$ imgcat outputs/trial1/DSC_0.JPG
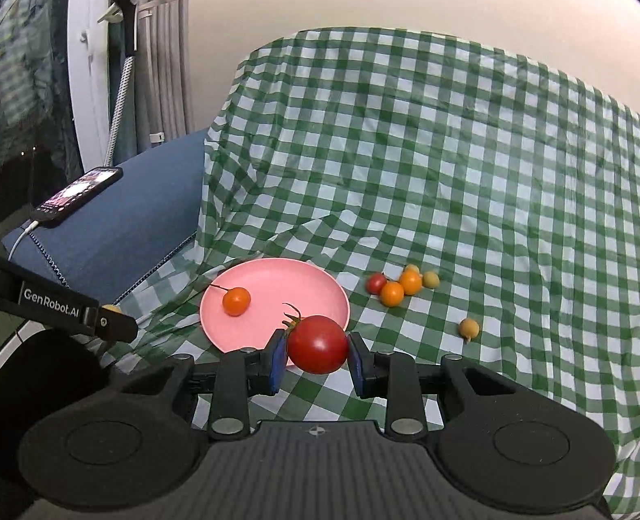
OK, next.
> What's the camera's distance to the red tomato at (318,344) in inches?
5.1 inches
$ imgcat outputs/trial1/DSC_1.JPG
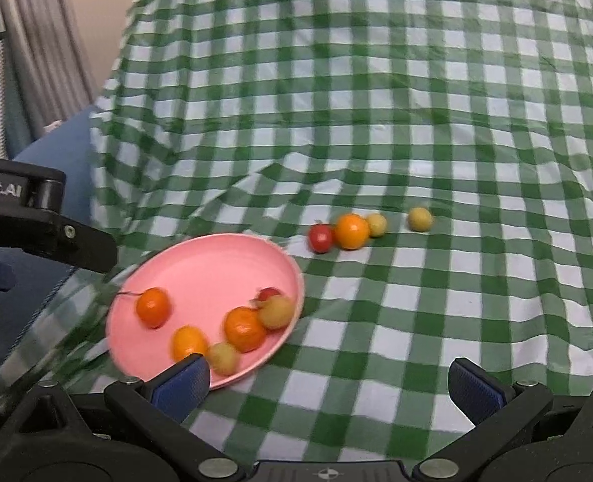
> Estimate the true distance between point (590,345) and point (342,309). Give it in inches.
9.4 inches
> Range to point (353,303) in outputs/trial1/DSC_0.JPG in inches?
17.7 inches
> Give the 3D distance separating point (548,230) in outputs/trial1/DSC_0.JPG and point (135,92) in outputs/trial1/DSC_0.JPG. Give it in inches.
44.6 inches
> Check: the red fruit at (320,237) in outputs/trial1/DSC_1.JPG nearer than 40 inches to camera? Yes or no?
Yes
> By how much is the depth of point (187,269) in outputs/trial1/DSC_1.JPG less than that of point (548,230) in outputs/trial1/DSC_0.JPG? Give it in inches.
3.9 inches
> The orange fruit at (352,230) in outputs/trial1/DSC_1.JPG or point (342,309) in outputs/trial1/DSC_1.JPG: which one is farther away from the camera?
The orange fruit at (352,230) in outputs/trial1/DSC_1.JPG
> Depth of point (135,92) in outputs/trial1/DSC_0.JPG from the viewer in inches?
27.0 inches
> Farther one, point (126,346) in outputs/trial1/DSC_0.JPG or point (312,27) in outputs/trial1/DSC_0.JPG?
Point (312,27) in outputs/trial1/DSC_0.JPG
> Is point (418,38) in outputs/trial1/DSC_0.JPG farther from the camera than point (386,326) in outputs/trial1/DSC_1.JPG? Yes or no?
Yes
